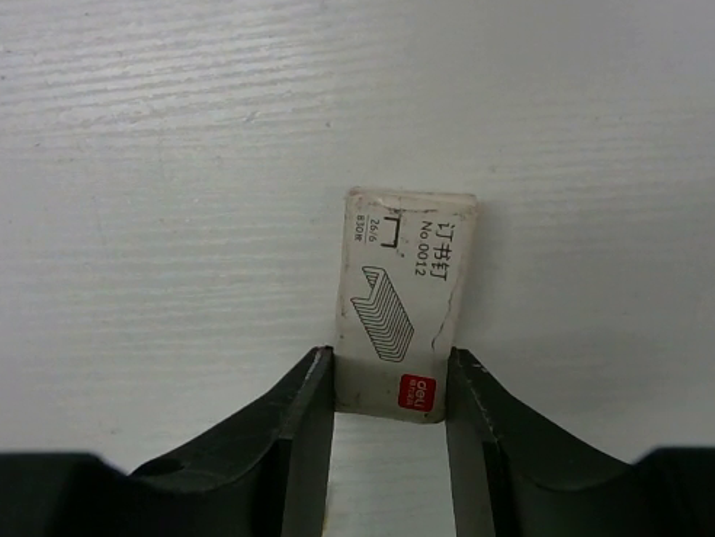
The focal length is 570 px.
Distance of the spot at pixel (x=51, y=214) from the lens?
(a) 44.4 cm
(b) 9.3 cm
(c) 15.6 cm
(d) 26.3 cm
c
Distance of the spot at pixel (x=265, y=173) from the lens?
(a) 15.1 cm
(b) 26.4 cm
a
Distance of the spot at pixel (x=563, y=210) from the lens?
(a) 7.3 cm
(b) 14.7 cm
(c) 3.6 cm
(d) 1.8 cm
b
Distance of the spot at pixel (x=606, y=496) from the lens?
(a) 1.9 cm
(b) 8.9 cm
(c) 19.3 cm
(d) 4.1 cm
d
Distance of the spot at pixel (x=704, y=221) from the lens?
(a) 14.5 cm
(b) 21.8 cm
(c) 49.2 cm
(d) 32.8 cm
a
